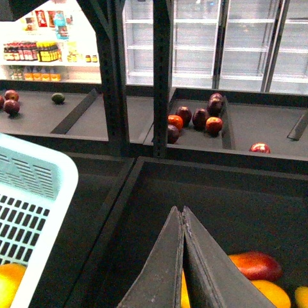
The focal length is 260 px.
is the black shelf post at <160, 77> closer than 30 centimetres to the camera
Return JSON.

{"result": false}

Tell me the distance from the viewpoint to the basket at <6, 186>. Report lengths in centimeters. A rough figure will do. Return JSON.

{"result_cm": 45}

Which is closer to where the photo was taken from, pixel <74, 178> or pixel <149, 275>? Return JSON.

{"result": "pixel <149, 275>"}

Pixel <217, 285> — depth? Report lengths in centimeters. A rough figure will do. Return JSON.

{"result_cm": 6}

